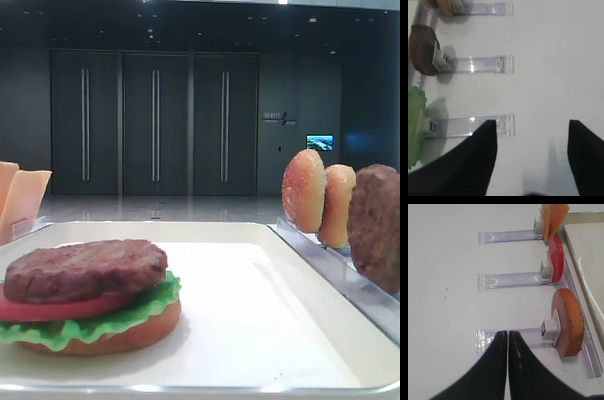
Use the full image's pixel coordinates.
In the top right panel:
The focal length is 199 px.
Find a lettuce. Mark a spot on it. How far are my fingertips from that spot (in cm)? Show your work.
Where the fingertips would meet: at (532, 132), depth ≈ 12.2 cm
Lettuce: at (410, 123), depth ≈ 28.3 cm
Forward = object depth - fingertip depth = 28.3 - 12.2 = 16.1 cm
Right of the fingertips ≈ -17.2 cm
Down from the fingertips ≈ 1.9 cm
Distance = sqrt(forward^2 + right^2 + down^2) = sqrt(16.1^2 + (-17.2)^2 + 1.9^2) = 23.6 cm
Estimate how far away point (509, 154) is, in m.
0.328
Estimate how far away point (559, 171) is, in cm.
32.0
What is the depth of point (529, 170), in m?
0.319
